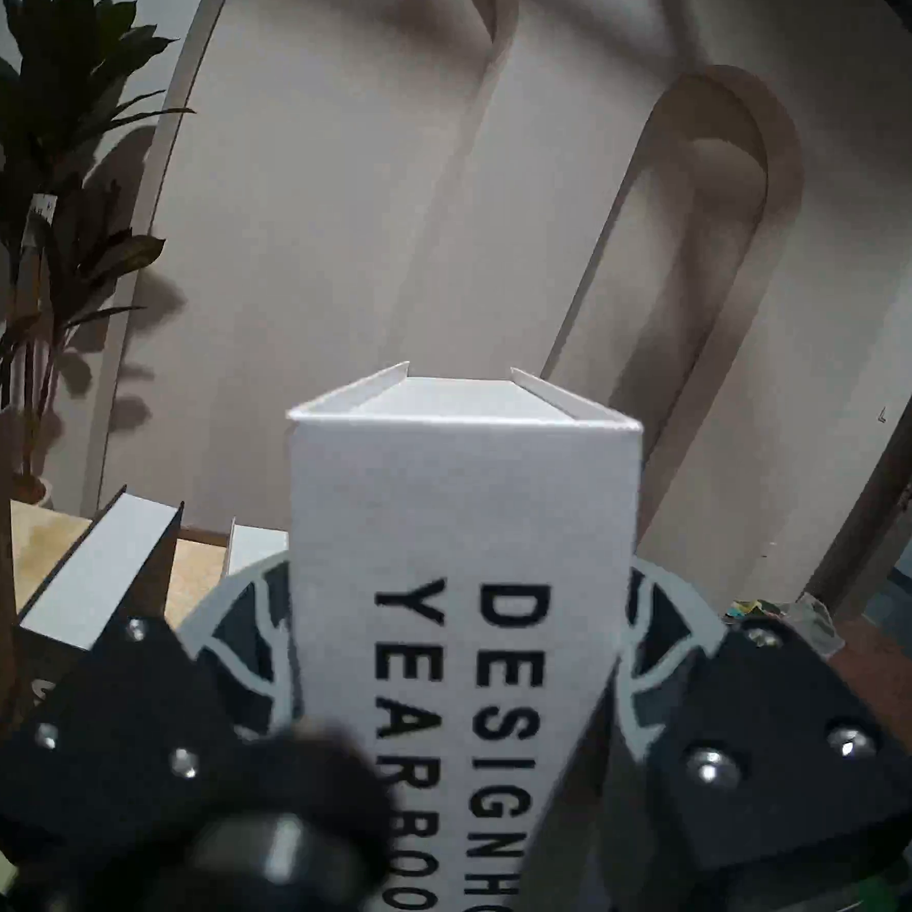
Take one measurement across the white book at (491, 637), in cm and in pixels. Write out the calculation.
Real span ≈ 5.4 cm
Edge pixels: (292, 637), (619, 637)
Span in pixels = 619 - 292 = 327 px
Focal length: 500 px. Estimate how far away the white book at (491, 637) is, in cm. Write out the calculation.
Distance from the camera = focal length · real span / span in pixels = 500 · 5.4 / 327 = 8.3 cm
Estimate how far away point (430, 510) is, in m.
0.08
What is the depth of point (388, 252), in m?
1.59
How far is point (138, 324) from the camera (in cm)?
146.7
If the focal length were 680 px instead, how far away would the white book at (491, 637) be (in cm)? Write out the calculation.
Distance from the camera = focal length · real span / span in pixels = 680 · 5.4 / 327 = 11.2 cm
